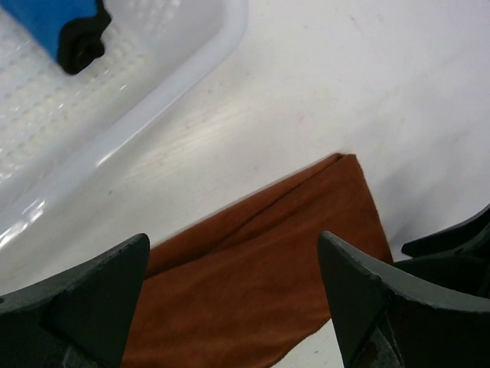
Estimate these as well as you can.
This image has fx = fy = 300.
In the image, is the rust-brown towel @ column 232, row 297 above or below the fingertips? below
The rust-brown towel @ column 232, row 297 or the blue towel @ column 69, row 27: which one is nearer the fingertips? the rust-brown towel
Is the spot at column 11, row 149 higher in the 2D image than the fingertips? yes
